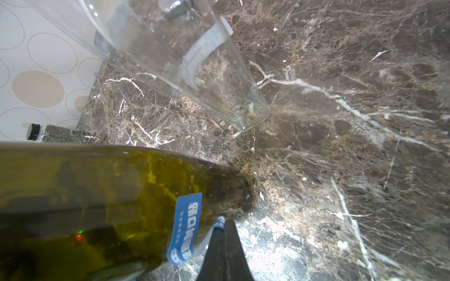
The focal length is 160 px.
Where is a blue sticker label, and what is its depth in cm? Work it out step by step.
Position in the image: (186, 226)
Edges: (178, 265), (191, 194)
Size in pixels = sqrt((191 - 178)^2 + (265 - 194)^2) = 72 px
Actual size: about 4.5 cm
Depth = focal length * actual size / size in pixels = 160 * 4.5 / 72 = 10.0 cm
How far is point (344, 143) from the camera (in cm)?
17.7
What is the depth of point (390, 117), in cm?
16.3
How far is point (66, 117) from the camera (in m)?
0.554
